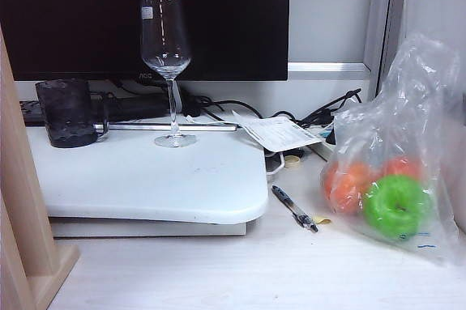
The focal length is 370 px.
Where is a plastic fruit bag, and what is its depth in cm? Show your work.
Pixel: (381, 178)
Edge pixels: (388, 242), (393, 62)
Span in the image = √((393 - 388)² + (242 - 62)²) = 180 px
Real span ≈ 21.9 cm
Depth = focal length · real span / span in the image = 370 · 21.9 / 180 = 45.0 cm
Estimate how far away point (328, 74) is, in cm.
81.7
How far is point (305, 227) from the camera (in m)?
0.498
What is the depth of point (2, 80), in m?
0.287
